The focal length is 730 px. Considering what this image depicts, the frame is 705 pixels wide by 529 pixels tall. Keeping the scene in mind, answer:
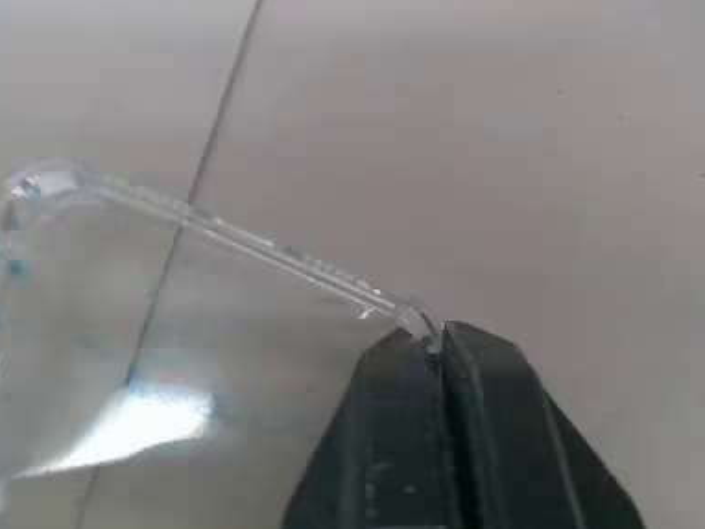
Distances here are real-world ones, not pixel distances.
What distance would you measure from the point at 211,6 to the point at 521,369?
90 millimetres

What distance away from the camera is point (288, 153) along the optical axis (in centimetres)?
11.8

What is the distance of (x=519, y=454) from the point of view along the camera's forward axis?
0.211ft

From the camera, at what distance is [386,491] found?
0.202 feet

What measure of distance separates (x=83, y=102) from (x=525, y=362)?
0.094 meters

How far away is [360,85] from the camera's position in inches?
4.73

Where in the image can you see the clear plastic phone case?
(91,432)

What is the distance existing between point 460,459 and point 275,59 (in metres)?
0.083

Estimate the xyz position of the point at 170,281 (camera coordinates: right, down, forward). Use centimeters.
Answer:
(-2.9, 0.3, 11.6)

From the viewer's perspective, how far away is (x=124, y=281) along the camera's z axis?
117mm

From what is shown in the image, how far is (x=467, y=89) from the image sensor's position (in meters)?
0.116

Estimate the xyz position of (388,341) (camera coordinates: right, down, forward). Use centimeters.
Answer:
(0.5, 1.0, 9.1)

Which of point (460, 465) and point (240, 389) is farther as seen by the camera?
point (240, 389)

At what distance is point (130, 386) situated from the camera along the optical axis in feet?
0.366

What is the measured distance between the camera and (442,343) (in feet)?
0.303

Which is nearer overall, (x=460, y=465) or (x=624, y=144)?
(x=460, y=465)

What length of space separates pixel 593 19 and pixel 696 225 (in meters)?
0.038
